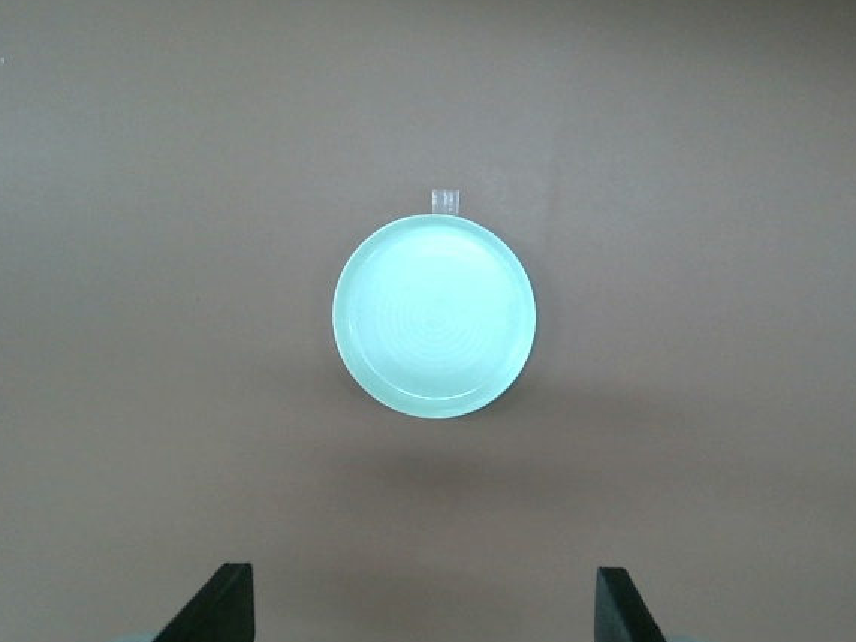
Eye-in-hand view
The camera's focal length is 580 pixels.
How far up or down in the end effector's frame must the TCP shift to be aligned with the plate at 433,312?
7.3cm up

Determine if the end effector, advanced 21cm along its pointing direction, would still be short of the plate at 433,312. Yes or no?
yes

